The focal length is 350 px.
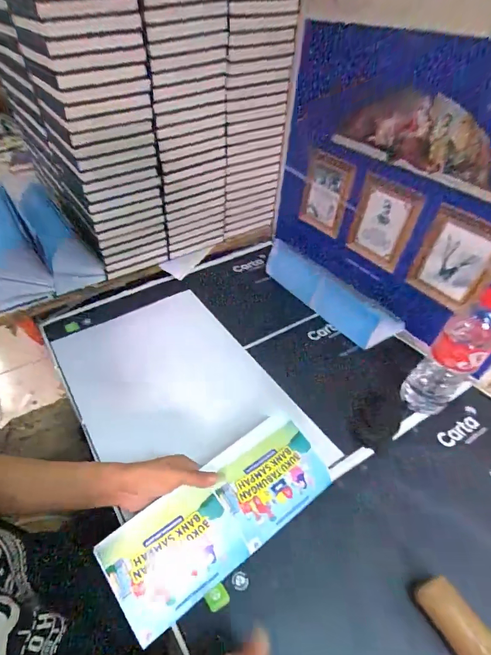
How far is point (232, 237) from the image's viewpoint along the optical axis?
3.080 ft

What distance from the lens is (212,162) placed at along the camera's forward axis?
31.20 inches

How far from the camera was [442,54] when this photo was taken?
59.7 cm

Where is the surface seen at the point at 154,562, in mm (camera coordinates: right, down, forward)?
(-106, 275, 367)

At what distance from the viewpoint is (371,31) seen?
2.237 feet

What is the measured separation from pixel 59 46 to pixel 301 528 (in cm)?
77.4

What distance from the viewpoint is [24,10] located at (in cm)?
56.7

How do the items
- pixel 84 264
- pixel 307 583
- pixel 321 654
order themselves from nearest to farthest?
1. pixel 321 654
2. pixel 307 583
3. pixel 84 264

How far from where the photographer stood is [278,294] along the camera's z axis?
0.868 meters

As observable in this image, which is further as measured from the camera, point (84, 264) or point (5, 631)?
point (84, 264)

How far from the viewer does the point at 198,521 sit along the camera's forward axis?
1.326 feet

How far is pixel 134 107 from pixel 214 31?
19.4cm

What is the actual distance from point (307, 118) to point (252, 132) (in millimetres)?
118

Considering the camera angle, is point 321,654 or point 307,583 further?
point 307,583

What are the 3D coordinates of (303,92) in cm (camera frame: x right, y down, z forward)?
(10.9, -47.7, 82.2)

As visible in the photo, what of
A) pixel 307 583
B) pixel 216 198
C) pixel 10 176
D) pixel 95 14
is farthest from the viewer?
pixel 10 176

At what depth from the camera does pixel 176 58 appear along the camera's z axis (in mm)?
651

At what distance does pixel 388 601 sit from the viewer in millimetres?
406

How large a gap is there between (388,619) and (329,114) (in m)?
0.872

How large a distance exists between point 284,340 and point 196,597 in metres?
0.482

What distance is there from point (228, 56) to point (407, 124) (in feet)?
1.134

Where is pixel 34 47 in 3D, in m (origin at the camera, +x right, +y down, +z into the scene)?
(-0.363, -0.465, 0.617)
